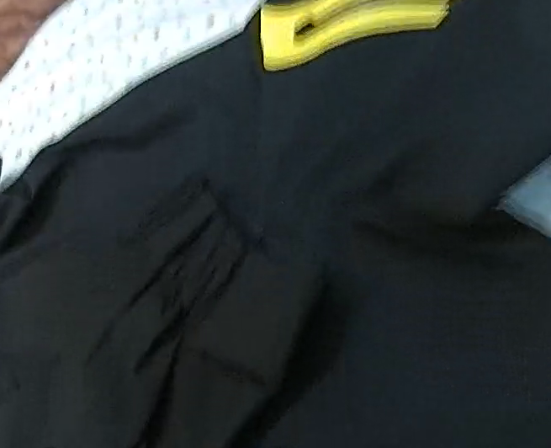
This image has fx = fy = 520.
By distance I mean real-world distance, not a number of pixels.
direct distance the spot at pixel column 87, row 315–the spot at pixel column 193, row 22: 24.2 cm.
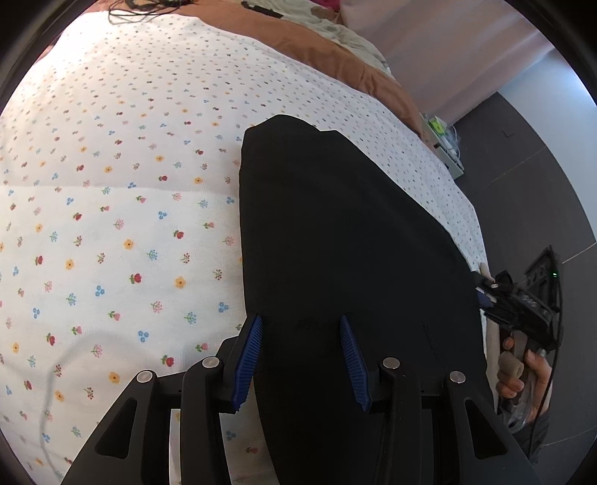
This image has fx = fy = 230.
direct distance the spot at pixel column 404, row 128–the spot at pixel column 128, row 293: 71.9 cm.
